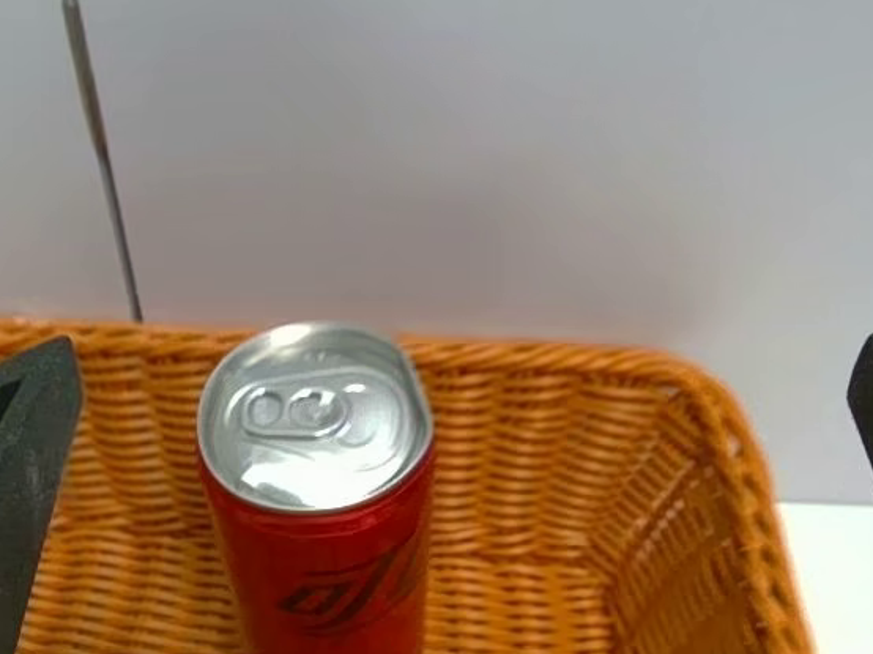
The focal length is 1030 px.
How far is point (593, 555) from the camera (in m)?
0.375
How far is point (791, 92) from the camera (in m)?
0.284
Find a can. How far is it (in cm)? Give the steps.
Pixel: (319, 550)
Endpoints: (221, 537), (424, 537)
Size in pixels = 424 − 221 = 203 px
Real size ≈ 4.8 cm
Distance = focal length × real size ÷ size in pixels = 1030 × 4.8 ÷ 203 = 24.4 cm
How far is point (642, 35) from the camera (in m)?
0.274
